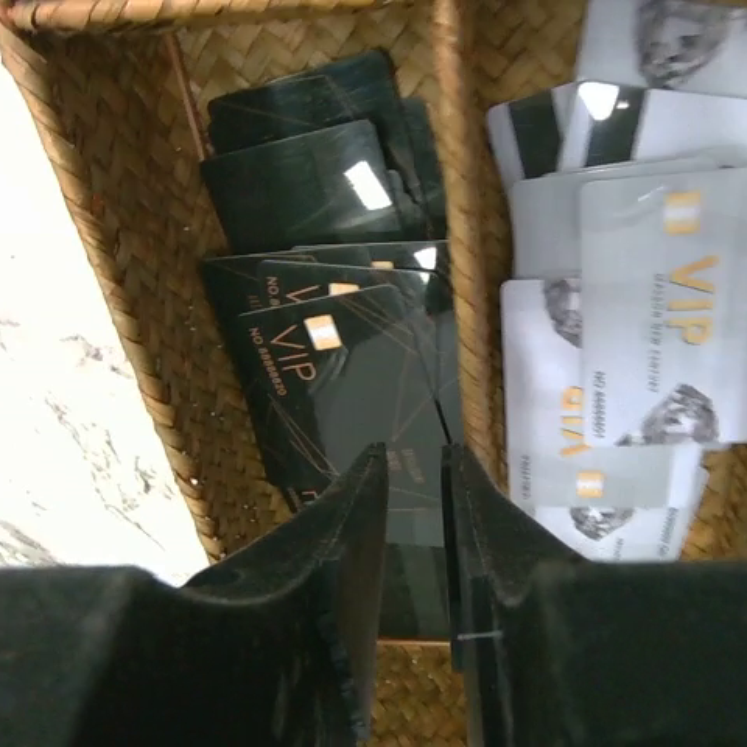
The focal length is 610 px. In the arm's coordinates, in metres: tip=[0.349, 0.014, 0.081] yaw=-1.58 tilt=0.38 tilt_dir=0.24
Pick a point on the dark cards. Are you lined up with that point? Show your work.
Dark cards: pixel (315, 312)
Going straight down, the gripper lands at: (439, 369)
Error right in the image ~ -0.037 m
Error up in the image ~ 0.018 m
Image right, in the arm's axes = (cos(yaw), sin(yaw)) = (cos(-1.58), sin(-1.58)) = (-0.009, -1.000)
Image up, in the arm's axes = (-sin(yaw), cos(yaw)) = (1.000, -0.009)
Move = error right * image right + error up * image up = -0.037 * (-0.009, -1.000) + 0.018 * (1.000, -0.009) = (0.018, 0.037) m
Target = tip + move = (0.349, 0.014) + (0.018, 0.037) = (0.367, 0.051) m
Length of the move = sqrt(0.018**2 + 0.037**2) = 0.041 m
Lined up (within 0.02 m)? 0.041 >= 0.02, so no
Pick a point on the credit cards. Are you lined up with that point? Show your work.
Credit cards: pixel (649, 312)
Going straight down, the gripper lands at: (439, 369)
Error right in the image ~ 0.062 m
Error up in the image ~ 0.020 m
Image right, in the arm's axes = (cos(yaw), sin(yaw)) = (cos(-1.58), sin(-1.58)) = (-0.009, -1.000)
Image up, in the arm's axes = (-sin(yaw), cos(yaw)) = (1.000, -0.009)
Move = error right * image right + error up * image up = 0.062 * (-0.009, -1.000) + 0.020 * (1.000, -0.009) = (0.019, -0.062) m
Target = tip + move = (0.349, 0.014) + (0.019, -0.062) = (0.368, -0.048) m
Length of the move = sqrt(0.019**2 + (-0.062)**2) = 0.065 m
Lined up (within 0.02 m)? 0.065 >= 0.02, so no
